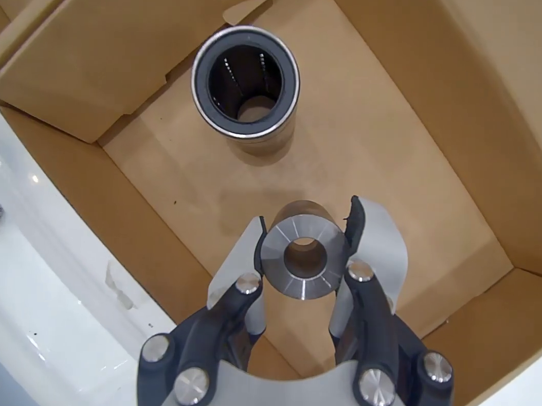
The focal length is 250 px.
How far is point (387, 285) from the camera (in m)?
0.089
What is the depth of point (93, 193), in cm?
14.1
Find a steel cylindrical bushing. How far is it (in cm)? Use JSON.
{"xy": [245, 74], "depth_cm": 13.7}
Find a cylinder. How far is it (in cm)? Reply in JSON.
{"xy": [297, 274], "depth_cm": 10.9}
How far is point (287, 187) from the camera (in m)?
0.186
